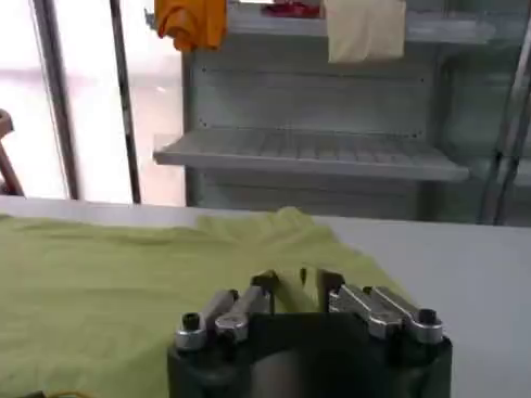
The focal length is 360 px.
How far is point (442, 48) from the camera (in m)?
1.215
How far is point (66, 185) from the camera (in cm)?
179.7
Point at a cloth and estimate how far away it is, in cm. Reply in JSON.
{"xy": [365, 24], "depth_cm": 90.3}
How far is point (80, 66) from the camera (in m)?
1.591
